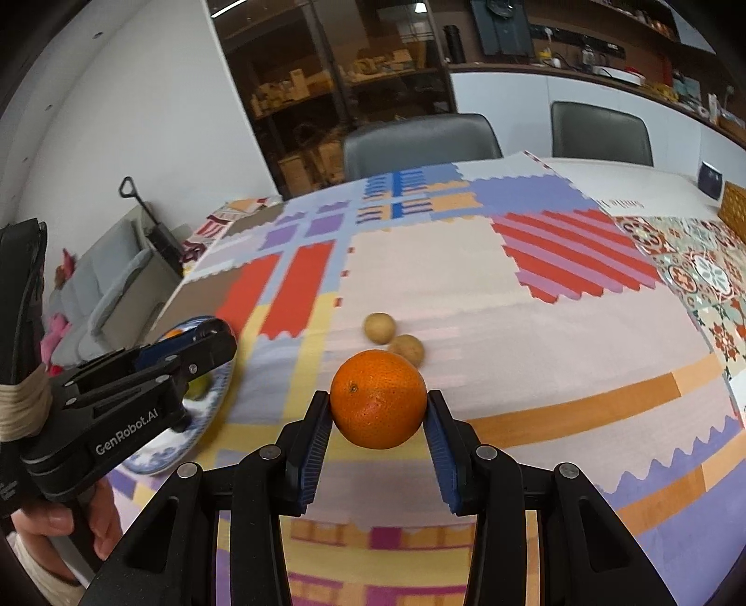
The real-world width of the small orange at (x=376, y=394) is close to 0.037 meters.
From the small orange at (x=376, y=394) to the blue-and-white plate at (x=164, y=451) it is 0.248 meters.
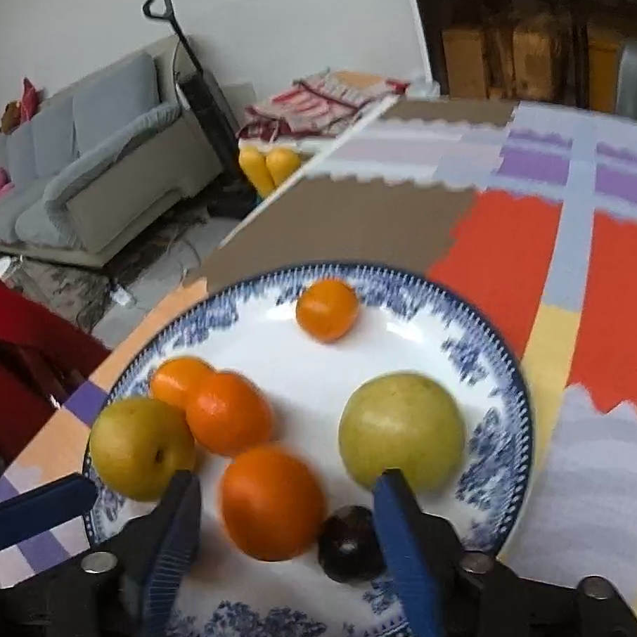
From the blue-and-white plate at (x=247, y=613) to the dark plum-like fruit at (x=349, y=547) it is 0.048 meters.
